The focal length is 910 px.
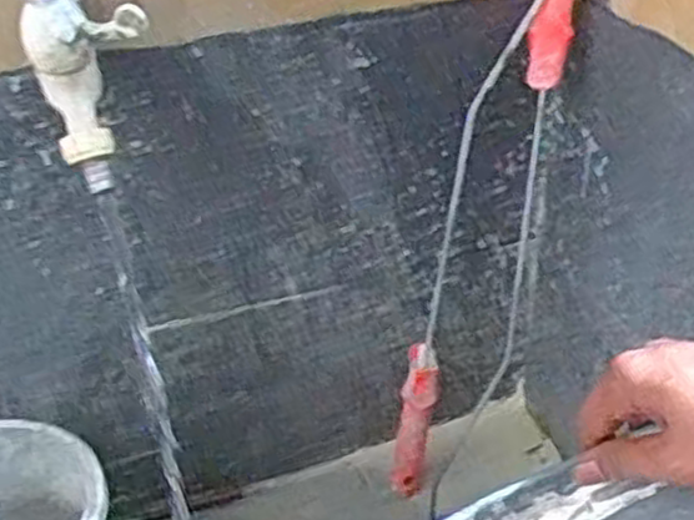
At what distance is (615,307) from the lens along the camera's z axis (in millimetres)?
800

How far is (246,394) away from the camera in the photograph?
2.955ft

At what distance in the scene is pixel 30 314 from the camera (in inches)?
30.40

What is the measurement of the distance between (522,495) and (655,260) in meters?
0.283

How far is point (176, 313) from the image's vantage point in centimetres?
82.0

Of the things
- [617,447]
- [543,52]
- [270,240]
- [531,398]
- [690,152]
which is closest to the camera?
[617,447]

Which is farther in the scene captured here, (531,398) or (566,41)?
(531,398)

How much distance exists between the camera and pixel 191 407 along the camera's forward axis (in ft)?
2.904

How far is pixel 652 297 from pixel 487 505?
0.969 feet

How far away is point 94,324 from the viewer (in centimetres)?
79.7

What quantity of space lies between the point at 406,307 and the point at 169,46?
360 millimetres

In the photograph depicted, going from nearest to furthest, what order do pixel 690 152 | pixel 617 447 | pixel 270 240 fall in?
pixel 617 447, pixel 690 152, pixel 270 240

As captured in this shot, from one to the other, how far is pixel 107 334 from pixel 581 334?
442 millimetres

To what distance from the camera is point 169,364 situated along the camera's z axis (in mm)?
849

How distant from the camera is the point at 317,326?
2.903 ft

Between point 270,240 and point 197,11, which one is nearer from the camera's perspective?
point 197,11

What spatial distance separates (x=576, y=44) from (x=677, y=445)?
0.399 m

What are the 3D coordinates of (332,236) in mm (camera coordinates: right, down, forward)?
(-13, -22, 836)

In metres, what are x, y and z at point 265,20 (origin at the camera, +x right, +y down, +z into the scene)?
(-0.065, -0.189, 0.722)

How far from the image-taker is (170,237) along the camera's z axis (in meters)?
0.781

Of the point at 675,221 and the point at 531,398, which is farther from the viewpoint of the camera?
the point at 531,398

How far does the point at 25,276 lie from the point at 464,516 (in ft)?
1.399

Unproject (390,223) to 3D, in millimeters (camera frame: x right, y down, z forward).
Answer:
(40, -34, 848)
